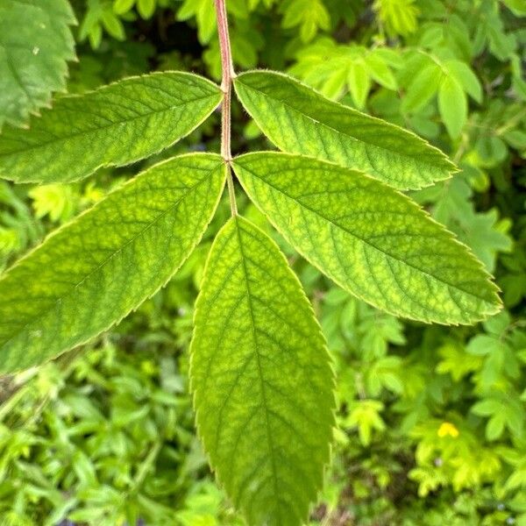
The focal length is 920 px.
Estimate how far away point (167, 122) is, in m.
0.144
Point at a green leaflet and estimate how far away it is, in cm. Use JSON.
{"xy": [261, 380], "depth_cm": 13.3}
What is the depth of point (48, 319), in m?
0.129
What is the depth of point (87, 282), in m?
0.131
